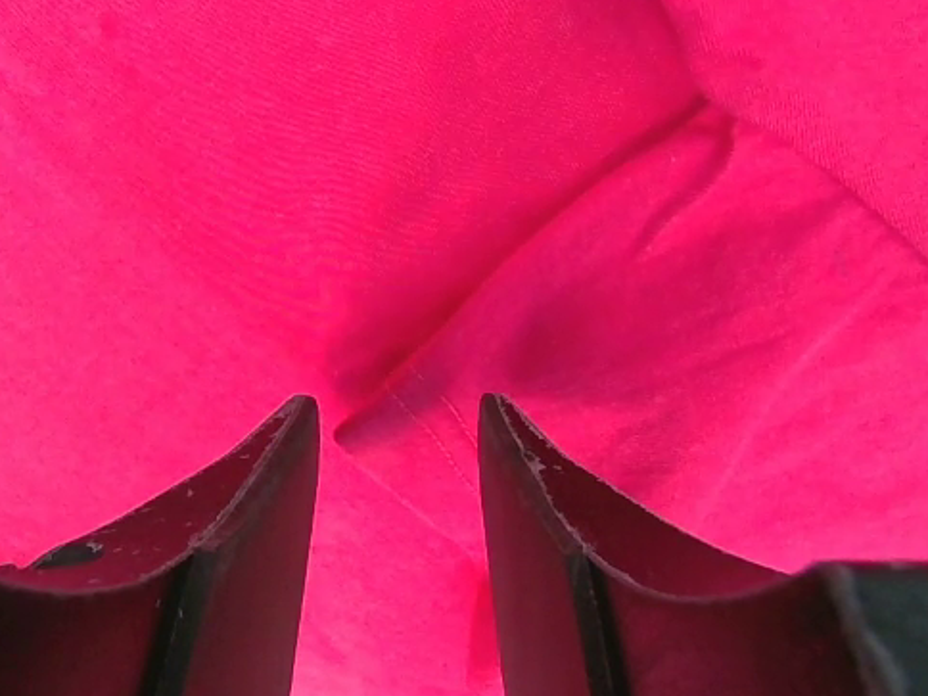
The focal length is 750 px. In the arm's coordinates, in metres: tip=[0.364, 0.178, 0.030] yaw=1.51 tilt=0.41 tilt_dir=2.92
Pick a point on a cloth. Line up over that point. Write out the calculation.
Cloth: pixel (631, 137)
Going straight down, the gripper lands at: (393, 376)
Gap right in the image: about 0.043 m
Gap up in the image: about 0.053 m
Image right, in the arm's axes = (cos(yaw), sin(yaw)) = (cos(1.51), sin(1.51)) = (0.061, 0.998)
Image up, in the arm's axes = (-sin(yaw), cos(yaw)) = (-0.998, 0.061)
Move = gap right * image right + gap up * image up = 0.043 * (0.061, 0.998) + 0.053 * (-0.998, 0.061) = (-0.050, 0.046) m
New position = tip + move = (0.364, 0.178) + (-0.050, 0.046) = (0.314, 0.224) m
Length of the move = sqrt((-0.050)^2 + 0.046^2) = 0.068 m
Lined up already (within 0.02 m)? 0.068 >= 0.02, so no
